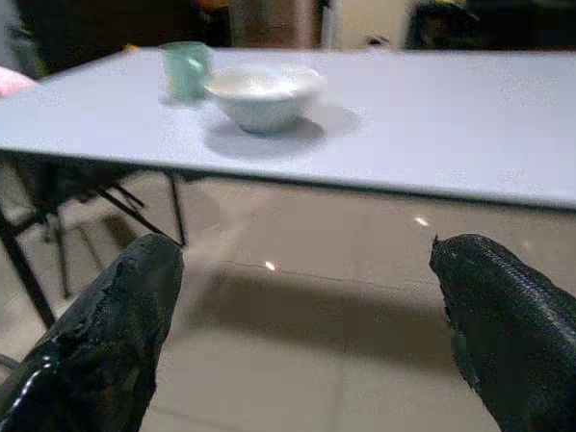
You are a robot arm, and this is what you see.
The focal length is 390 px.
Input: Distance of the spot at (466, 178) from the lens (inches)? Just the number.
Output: 14.8
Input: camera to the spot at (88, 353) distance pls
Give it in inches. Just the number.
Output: 2.4
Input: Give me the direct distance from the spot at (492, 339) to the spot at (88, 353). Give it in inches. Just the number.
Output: 2.9
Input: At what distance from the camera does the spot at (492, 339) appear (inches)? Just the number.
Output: 3.1
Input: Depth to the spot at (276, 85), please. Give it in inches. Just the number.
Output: 21.6
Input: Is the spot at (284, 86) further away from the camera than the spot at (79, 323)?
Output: Yep.
